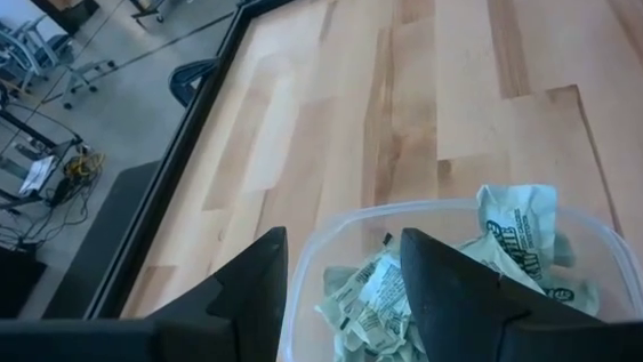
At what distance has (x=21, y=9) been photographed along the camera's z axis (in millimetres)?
3690

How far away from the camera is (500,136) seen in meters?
0.239

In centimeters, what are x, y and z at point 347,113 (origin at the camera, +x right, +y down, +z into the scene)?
(2.3, -5.9, 32.3)

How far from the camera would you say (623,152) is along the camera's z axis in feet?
0.653

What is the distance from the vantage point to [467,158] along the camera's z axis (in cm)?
24.2

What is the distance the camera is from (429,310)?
3.38 inches

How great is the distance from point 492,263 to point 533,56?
17.8 centimetres

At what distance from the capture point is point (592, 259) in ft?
0.586

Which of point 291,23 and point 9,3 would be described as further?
point 9,3

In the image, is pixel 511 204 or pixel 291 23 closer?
pixel 511 204

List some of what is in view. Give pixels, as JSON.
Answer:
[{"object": "clear container", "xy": [459, 219]}]

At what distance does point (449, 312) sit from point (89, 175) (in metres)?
3.034

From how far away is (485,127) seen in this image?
249 mm

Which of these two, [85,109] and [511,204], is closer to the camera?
[511,204]

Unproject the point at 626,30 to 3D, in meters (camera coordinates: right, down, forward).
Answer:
(0.195, -0.096, 0.239)

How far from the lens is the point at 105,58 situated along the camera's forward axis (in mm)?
3874

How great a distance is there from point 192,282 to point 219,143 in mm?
156

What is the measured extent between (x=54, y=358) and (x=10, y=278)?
2.592 metres
